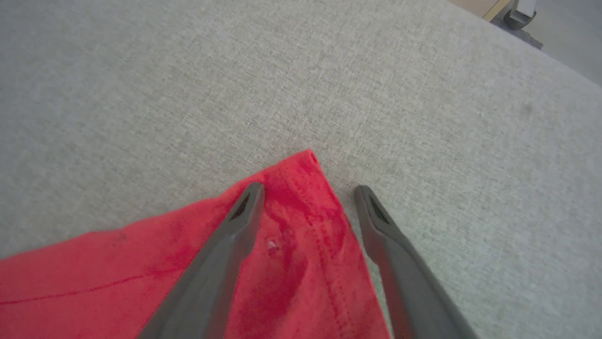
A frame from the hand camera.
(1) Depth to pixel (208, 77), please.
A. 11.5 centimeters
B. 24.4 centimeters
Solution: A. 11.5 centimeters
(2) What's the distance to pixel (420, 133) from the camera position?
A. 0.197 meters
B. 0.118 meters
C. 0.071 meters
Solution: B. 0.118 meters
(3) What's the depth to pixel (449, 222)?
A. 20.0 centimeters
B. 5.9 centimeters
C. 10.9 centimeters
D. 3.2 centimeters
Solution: C. 10.9 centimeters
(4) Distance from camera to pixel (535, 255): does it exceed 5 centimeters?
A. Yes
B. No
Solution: A. Yes
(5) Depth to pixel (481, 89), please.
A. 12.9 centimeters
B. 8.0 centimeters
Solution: A. 12.9 centimeters
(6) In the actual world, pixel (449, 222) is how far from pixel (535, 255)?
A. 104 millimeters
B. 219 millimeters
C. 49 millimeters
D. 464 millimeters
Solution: C. 49 millimeters
